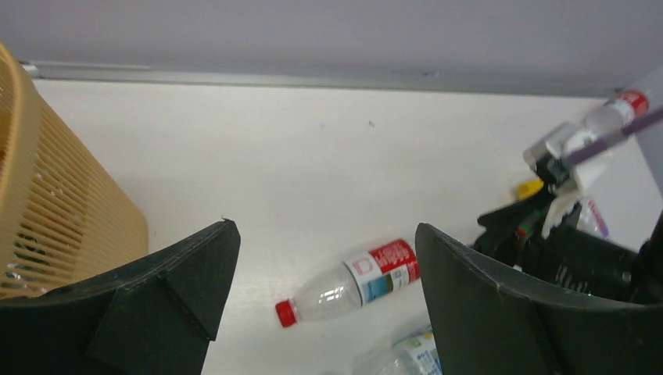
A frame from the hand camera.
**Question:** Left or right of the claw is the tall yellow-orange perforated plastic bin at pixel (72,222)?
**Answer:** left

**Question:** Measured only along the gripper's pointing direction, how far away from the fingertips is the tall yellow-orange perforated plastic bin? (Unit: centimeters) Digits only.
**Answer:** 5

